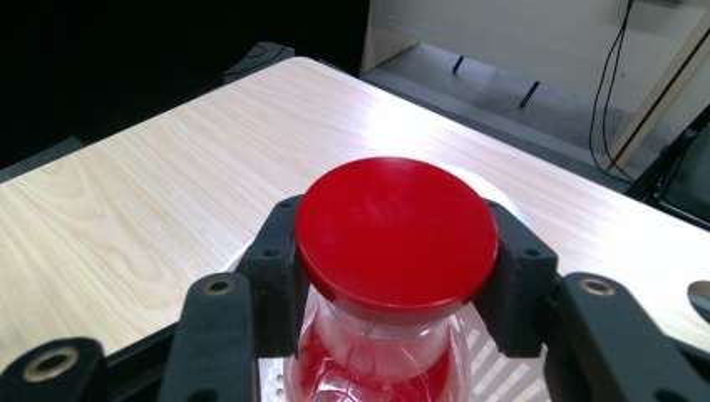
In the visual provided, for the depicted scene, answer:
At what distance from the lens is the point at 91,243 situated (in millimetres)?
298

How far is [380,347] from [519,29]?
1479mm

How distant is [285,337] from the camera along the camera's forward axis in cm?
7.4

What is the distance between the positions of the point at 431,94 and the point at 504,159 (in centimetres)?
146.2

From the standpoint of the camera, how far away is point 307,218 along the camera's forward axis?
72 mm

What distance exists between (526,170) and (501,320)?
1.139ft

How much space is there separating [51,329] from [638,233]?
1.555 feet

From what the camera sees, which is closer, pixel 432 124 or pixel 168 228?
pixel 168 228

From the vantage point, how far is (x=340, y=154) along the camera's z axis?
388 millimetres

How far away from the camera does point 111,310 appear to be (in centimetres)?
25.9

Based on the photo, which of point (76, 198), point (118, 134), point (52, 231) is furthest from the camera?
point (118, 134)

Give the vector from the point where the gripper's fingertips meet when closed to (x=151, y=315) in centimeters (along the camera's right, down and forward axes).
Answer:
(-15.3, 7.5, 14.5)

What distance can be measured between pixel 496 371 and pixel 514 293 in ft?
0.44

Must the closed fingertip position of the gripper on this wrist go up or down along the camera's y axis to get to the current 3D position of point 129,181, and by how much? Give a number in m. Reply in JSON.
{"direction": "up", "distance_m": 0.025}

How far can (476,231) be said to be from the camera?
0.234ft

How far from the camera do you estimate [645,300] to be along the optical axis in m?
0.28

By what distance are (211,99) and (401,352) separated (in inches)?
17.82

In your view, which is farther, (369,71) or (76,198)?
(369,71)

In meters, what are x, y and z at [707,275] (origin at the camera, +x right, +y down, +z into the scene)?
(0.288, 0.061, 0.295)

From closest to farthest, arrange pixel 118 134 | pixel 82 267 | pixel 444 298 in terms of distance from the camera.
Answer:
pixel 444 298 < pixel 82 267 < pixel 118 134

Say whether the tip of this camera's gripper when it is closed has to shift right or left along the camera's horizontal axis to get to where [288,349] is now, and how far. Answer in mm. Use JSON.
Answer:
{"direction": "left", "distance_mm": 22}

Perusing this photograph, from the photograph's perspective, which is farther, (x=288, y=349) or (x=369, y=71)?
(x=369, y=71)

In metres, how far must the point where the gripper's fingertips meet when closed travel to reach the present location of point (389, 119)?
0.34

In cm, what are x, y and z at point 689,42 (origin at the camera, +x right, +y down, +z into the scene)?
(95.7, -45.1, 103.7)

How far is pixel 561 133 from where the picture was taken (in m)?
1.56

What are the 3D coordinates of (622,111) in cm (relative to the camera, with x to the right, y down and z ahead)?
(92.5, -30.8, 124.7)

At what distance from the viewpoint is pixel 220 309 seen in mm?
60
